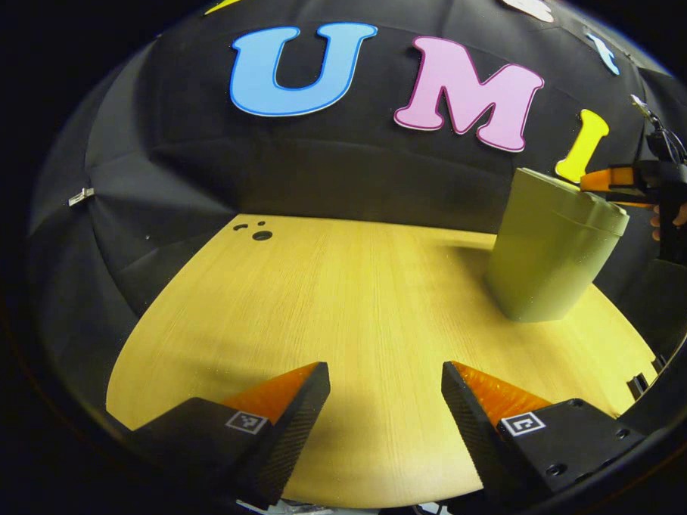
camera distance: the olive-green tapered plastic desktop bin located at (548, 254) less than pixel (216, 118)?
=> yes
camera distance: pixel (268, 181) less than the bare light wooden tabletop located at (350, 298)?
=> no
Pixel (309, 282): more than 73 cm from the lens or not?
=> no
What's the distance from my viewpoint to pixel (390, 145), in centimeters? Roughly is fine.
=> 51 cm
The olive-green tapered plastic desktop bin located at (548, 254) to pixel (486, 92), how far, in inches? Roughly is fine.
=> 18 in
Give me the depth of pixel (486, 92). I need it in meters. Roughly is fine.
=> 0.37 m
